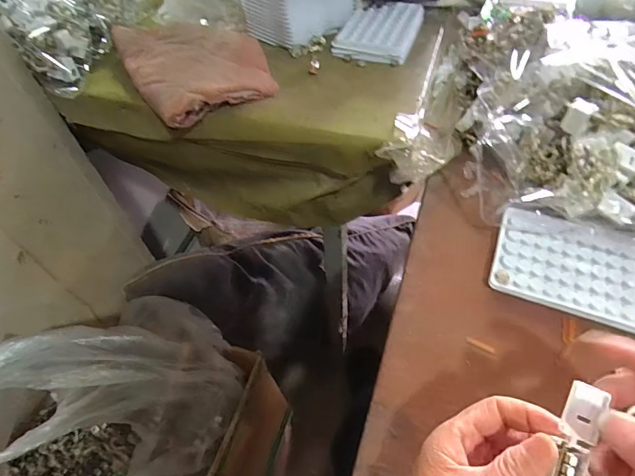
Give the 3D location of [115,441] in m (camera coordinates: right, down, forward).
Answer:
(-0.261, 0.263, 0.539)

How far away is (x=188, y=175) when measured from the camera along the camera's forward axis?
22.47 inches

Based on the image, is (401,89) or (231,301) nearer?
(401,89)

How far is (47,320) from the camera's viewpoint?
56.7 cm

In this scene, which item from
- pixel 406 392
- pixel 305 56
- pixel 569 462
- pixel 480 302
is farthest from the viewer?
pixel 305 56

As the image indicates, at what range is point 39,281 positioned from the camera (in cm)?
54.5

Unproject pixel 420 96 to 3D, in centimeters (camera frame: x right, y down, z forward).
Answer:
(11.6, -16.0, 47.1)

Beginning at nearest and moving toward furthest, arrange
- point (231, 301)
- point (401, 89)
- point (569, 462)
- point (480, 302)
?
point (569, 462) → point (480, 302) → point (401, 89) → point (231, 301)

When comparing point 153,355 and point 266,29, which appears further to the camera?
point 266,29

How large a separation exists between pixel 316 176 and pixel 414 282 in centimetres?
18.9

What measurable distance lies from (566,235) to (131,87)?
502mm

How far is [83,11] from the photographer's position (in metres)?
0.526

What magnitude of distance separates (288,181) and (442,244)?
20.9 centimetres

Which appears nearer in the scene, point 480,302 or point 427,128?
point 480,302

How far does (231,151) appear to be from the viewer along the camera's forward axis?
0.486m

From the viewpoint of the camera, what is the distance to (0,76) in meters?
0.454

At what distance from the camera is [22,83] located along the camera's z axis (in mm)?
479

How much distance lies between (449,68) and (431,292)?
0.340m

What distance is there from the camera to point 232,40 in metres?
0.519

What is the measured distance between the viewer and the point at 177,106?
1.460 ft

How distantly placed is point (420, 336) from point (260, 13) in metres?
0.454

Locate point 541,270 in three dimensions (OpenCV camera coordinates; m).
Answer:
(0.191, 0.028, 0.357)

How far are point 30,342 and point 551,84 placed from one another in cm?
57.1
